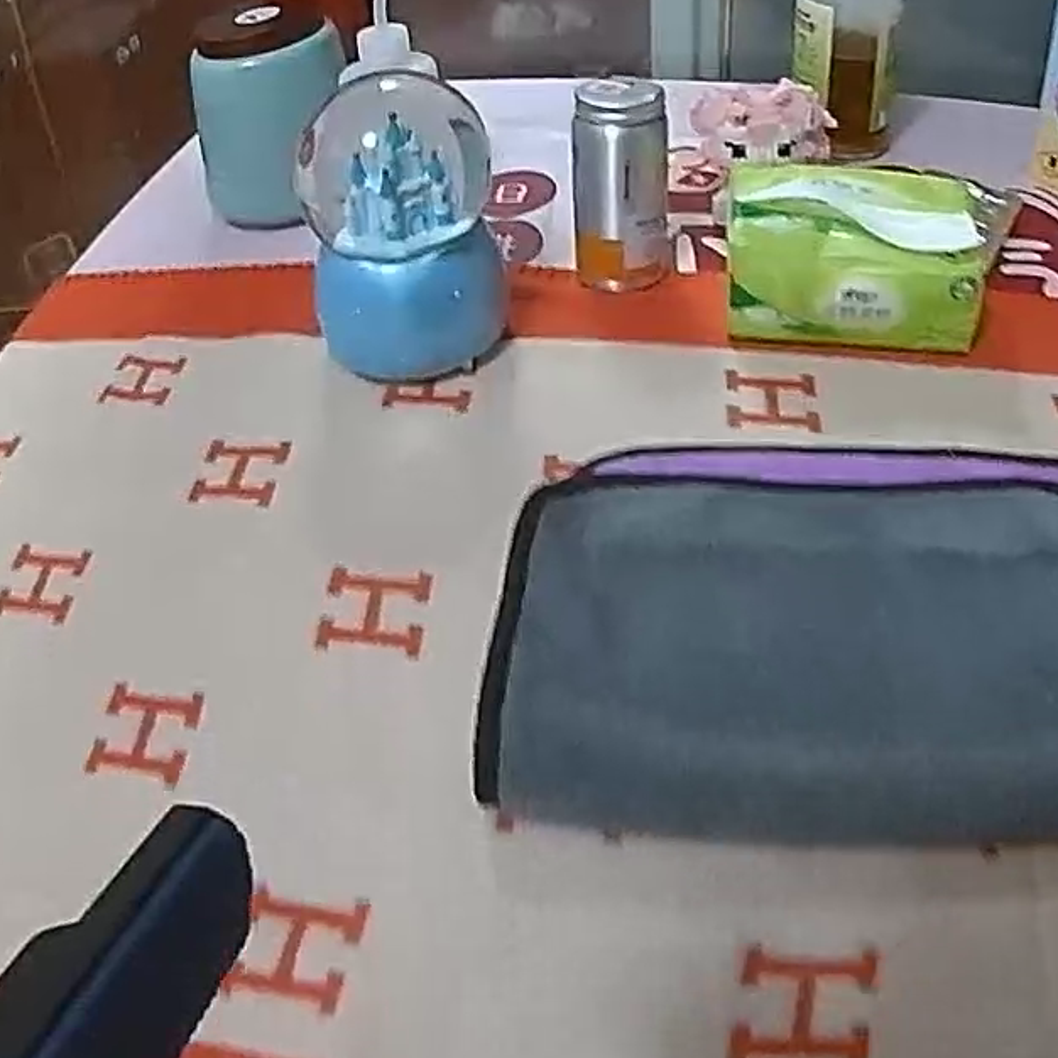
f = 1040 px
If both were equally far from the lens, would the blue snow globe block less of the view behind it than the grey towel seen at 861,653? Yes.
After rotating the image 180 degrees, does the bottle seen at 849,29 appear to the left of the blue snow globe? Yes.
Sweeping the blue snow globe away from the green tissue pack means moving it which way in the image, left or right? Left.
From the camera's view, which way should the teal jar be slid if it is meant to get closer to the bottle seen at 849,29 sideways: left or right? Right.
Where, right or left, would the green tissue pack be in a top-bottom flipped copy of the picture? Right.
